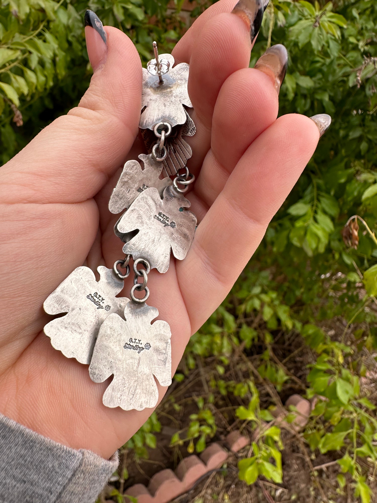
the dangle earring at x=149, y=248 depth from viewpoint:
0.14 m
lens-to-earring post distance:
0.15 m
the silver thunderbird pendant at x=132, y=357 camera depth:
0.13 m
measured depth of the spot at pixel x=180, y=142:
0.15 m
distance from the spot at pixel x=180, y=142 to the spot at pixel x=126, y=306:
0.05 m
